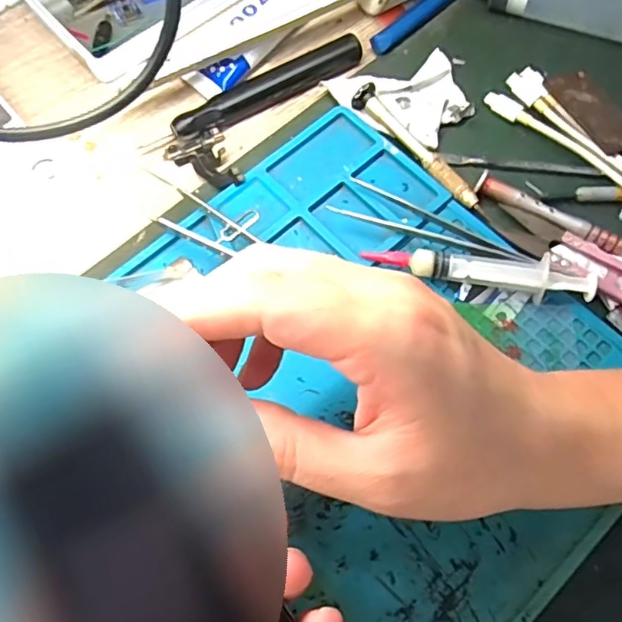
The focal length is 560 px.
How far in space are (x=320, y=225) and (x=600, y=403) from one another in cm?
16.5

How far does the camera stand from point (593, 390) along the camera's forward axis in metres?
0.200

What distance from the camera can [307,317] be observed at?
0.162 metres

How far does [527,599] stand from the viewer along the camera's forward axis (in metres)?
0.236

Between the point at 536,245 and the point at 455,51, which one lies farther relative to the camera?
the point at 455,51

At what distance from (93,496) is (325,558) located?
0.354 feet

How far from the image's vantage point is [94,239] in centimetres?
31.3

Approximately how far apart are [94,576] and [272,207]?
0.646 ft

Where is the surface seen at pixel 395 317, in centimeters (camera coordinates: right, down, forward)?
(2.5, 0.2, 16.3)

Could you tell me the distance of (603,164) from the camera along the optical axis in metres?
0.309

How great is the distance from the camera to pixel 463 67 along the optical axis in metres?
0.348

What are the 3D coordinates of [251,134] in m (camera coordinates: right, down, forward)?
(-0.035, -0.105, 0.336)

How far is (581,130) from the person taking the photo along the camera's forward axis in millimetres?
317

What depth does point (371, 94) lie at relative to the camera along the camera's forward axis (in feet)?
1.077

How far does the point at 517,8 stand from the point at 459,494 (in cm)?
31.5

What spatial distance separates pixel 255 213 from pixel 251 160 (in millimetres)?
38

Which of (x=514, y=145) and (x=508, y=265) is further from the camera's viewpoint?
(x=514, y=145)

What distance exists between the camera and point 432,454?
0.166 meters

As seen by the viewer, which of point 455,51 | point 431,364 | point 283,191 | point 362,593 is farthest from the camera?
point 455,51

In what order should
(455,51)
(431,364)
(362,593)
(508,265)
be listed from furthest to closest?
(455,51)
(508,265)
(362,593)
(431,364)

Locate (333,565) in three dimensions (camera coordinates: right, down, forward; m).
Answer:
(0.010, 0.109, 0.242)

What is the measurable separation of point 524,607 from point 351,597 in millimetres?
72
